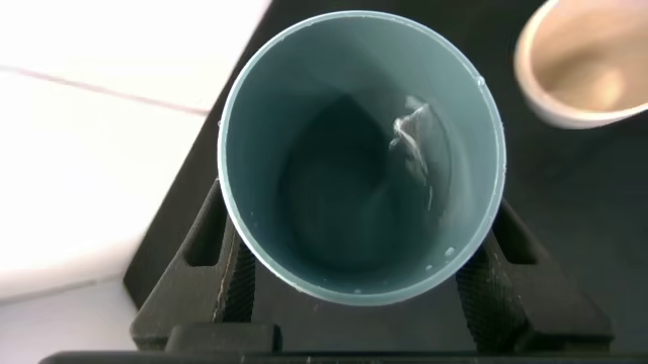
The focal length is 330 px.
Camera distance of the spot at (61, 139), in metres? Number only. 0.392
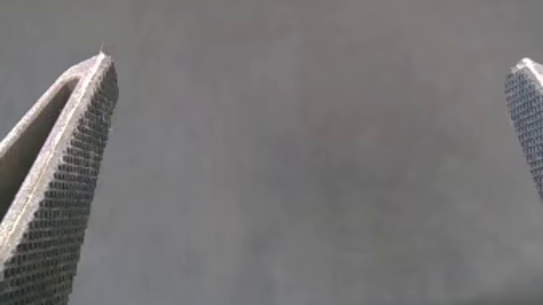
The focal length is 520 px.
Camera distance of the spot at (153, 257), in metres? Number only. 0.313
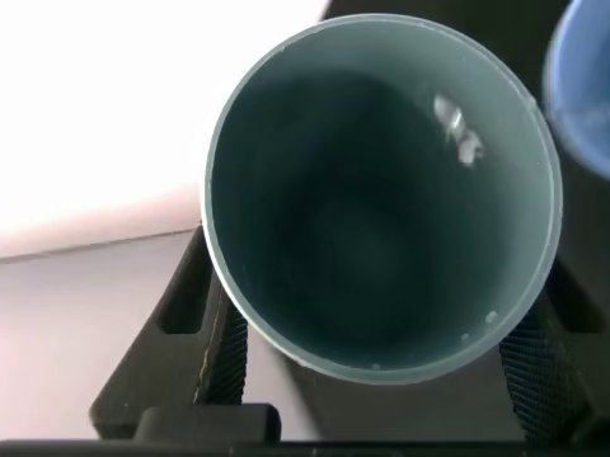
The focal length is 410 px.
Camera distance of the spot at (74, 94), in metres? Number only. 0.369
